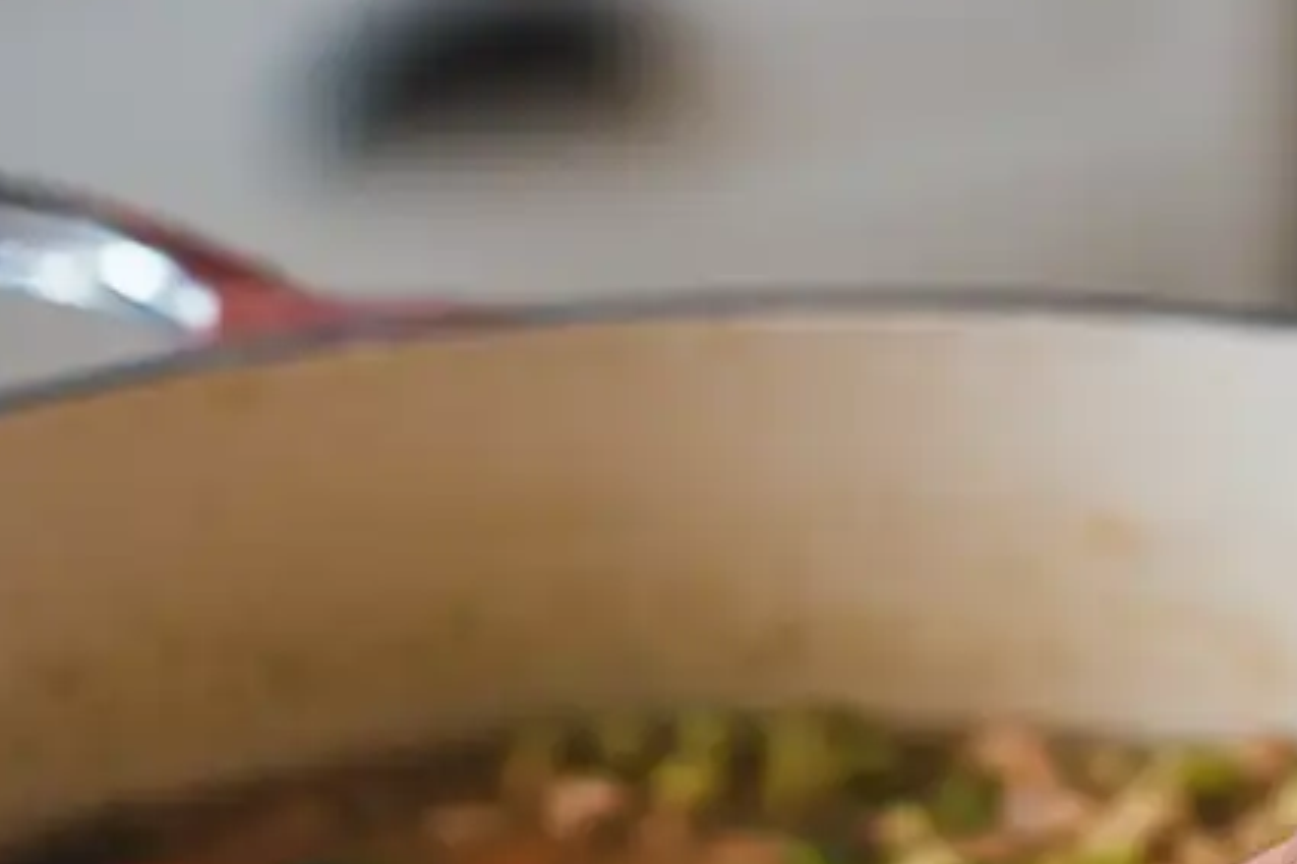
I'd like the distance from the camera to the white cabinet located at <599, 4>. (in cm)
176 cm
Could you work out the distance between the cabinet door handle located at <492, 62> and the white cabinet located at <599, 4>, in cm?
4 cm
